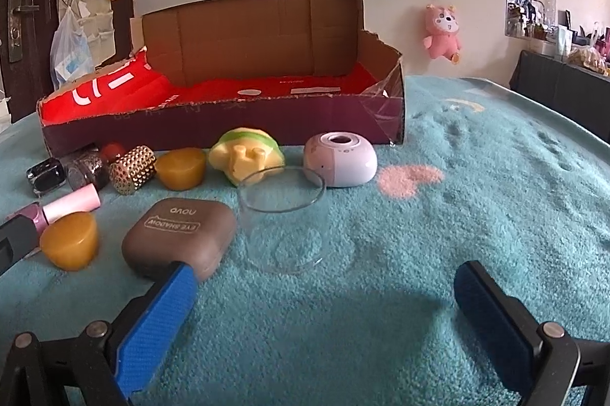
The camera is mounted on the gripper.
(1) Can you tell whether the cardboard box at column 291, row 65 is farther from the camera or closer to it than the brown eyeshadow case at column 195, row 233?
Solution: farther
(2) Given a 0.1 m finger opening, is the green-yellow toy at column 243, row 152 too wide?
Solution: No.
(3) To bring the green-yellow toy at column 243, row 152 over to the brown eyeshadow case at column 195, row 233, does the robot need to move it down or up in the image?
Solution: down
(4) In the image, should the green-yellow toy at column 243, row 152 move up or down to reach the cardboard box at column 291, row 65?
Solution: up
(5) Would getting the green-yellow toy at column 243, row 152 to the cardboard box at column 291, row 65 involve moving it closer to the camera or farther from the camera?
Solution: farther
(6) For horizontal centring in the photo, must the brown eyeshadow case at column 195, row 233 travel left or right?
Solution: right
